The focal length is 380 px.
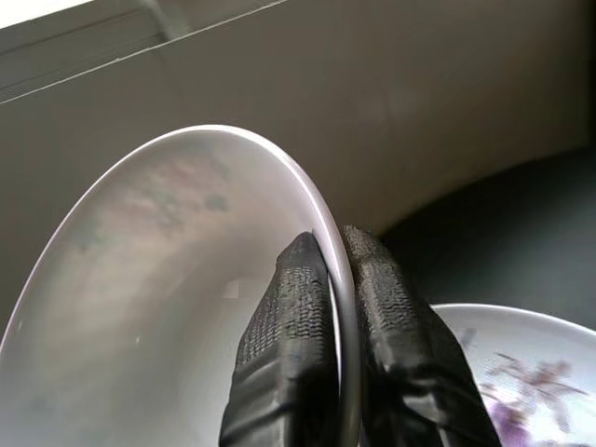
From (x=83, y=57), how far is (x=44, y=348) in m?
0.294

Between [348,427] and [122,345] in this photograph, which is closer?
[348,427]

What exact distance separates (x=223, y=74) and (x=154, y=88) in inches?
2.26

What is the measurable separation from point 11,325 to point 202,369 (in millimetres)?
79

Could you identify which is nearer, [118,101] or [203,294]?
[203,294]

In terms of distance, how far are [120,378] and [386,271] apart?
13.4cm

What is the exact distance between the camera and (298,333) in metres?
0.061

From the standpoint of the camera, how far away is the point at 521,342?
192 mm

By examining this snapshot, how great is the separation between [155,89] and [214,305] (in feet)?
0.713

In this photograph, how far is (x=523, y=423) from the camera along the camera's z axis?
0.581 ft

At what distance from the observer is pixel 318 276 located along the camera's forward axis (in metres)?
0.072

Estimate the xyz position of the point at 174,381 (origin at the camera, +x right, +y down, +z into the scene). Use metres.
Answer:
(-0.050, 0.065, 0.151)

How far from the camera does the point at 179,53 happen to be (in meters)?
0.299

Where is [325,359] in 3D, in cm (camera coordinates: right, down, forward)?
(0.4, 2.2, 5.8)

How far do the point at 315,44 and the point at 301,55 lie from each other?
0.059ft

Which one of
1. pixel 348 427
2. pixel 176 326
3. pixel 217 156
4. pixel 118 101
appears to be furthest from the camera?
pixel 118 101

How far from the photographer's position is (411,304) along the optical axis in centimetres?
6.4

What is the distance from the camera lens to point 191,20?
367 mm

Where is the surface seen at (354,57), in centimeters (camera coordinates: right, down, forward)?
(5.4, -15.8, 36.6)

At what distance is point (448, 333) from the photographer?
62mm

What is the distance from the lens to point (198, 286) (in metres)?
0.153

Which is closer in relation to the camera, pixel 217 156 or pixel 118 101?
pixel 217 156

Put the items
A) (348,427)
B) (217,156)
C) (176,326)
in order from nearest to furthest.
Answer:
(348,427), (217,156), (176,326)
